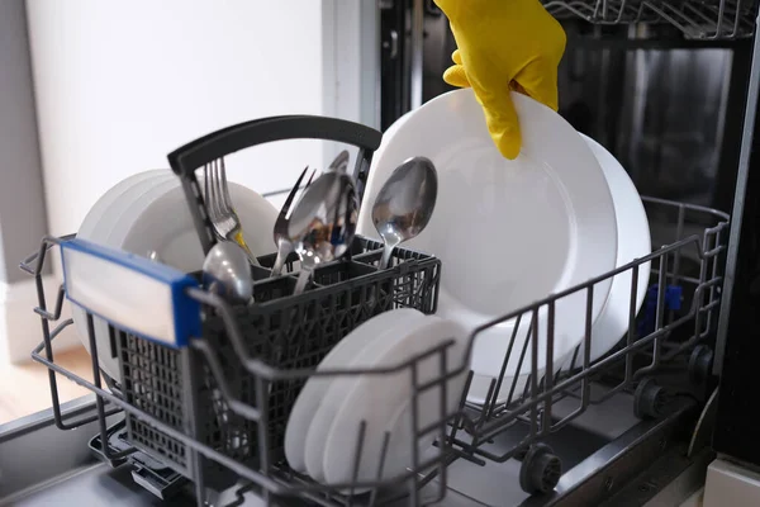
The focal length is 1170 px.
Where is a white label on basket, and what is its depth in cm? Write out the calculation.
Position in the image: (126, 293)
Opposite edges: (63, 260), (185, 330)
Size in pixels = √((185 − 63)² + (330 − 260)²) = 141 px
Real size ≈ 9.4 cm
Distance from the camera = focal length × real size ÷ size in pixels = 1170 × 9.4 ÷ 141 = 78.0 cm
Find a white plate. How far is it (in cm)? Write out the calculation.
Position in the image: (506, 221)
Opposite edges: (442, 96), (571, 347)
Size in pixels = √((571 − 442)² + (347 − 96)²) = 282 px
Real size ≈ 25.9 cm
Distance from the camera = focal length × real size ÷ size in pixels = 1170 × 25.9 ÷ 282 = 107.5 cm
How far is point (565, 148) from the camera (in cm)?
102.3
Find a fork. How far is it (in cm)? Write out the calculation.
Position in the image: (284, 224)
Opposite edges: (272, 275), (304, 167)
Size in pixels = √((304 − 272)² + (275 − 167)²) = 113 px
Real size ≈ 8.5 cm
Distance from the camera = focal length × real size ÷ size in pixels = 1170 × 8.5 ÷ 113 = 88.0 cm
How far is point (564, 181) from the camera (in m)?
1.038
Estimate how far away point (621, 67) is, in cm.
120.2
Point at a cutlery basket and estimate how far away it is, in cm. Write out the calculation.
Position in the image: (271, 346)
Opposite edges: (129, 432), (433, 257)
Size in pixels = √((433 − 129)² + (432 − 257)²) = 351 px
Real size ≈ 25.2 cm
Distance from the camera = focal length × real size ÷ size in pixels = 1170 × 25.2 ÷ 351 = 84.0 cm
